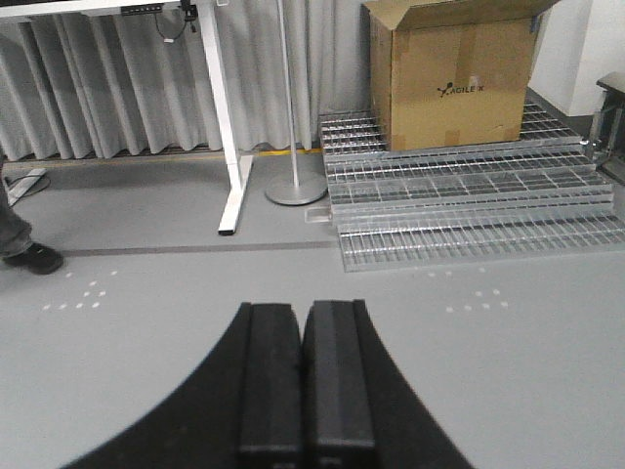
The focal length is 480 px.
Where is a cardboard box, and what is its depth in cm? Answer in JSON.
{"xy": [452, 59], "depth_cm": 162.3}
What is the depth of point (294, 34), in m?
2.10
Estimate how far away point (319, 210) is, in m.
1.88
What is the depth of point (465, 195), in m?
1.64
